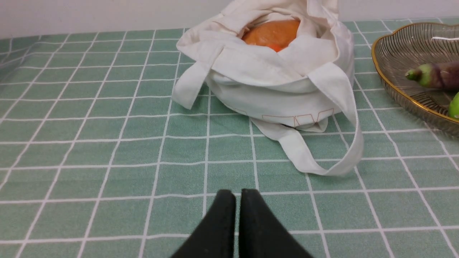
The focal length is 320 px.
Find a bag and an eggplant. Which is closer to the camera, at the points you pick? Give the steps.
Bag: at (279, 82), depth ≈ 29.4 cm
Eggplant: at (435, 74), depth ≈ 36.9 cm
Compare the depths: 29.4 < 36.9
Answer: bag
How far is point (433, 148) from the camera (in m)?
0.332
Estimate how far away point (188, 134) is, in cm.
34.9
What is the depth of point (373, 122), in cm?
36.3
